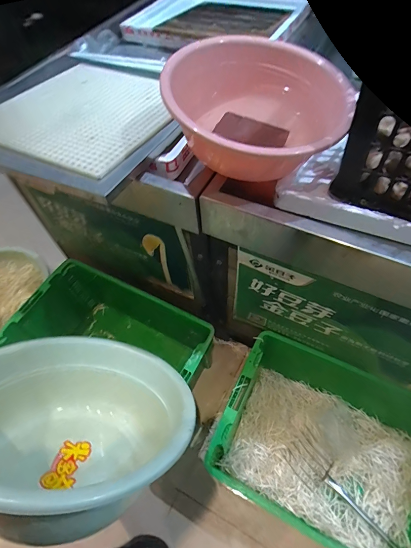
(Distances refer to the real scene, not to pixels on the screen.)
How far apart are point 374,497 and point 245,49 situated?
4.287 ft

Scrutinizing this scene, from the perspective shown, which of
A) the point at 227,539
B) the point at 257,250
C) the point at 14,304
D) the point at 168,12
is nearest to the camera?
the point at 257,250

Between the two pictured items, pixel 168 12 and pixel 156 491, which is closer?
pixel 156 491

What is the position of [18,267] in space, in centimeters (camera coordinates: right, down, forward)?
(-85.3, -3.1, 144.3)

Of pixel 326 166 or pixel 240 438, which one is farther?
pixel 240 438

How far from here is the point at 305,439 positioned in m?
1.064

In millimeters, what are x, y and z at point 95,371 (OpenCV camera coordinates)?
(-301, 268, 867)

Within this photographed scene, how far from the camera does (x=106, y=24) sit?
110.1cm

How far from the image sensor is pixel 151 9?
1133mm

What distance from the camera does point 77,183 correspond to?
25.32 inches

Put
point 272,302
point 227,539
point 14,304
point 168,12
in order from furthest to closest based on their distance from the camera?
point 14,304 → point 168,12 → point 227,539 → point 272,302

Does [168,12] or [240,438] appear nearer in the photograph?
[240,438]

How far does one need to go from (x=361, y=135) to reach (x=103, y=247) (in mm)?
868

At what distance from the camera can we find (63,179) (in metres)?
0.633

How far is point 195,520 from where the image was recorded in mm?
1012

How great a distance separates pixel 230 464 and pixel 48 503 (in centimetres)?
73.3

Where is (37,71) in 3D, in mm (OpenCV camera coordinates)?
(-495, -597, 930)

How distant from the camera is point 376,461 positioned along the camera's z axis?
40.73 inches

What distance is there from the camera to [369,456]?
1044 mm

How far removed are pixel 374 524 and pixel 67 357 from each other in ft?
3.435

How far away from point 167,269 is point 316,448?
0.772m

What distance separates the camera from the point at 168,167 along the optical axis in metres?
0.720

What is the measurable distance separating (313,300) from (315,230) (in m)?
0.235
